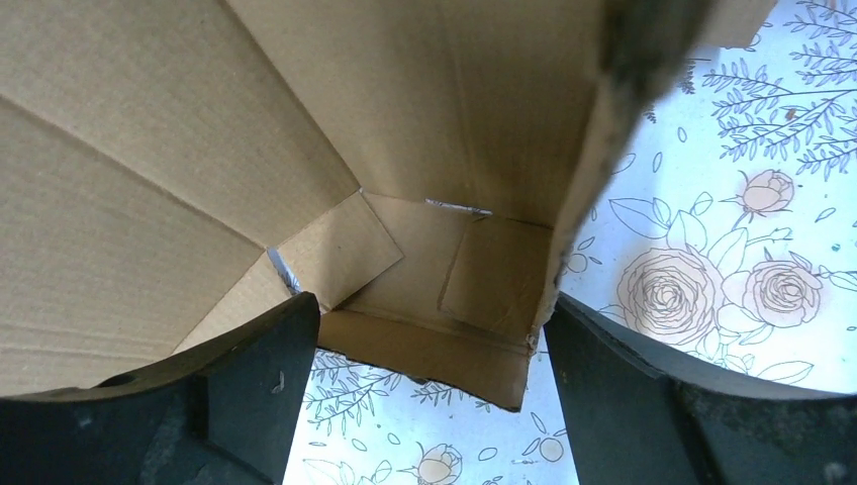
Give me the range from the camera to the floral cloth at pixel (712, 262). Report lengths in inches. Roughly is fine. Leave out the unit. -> 7
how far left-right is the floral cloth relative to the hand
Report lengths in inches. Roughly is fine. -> 4 to the right
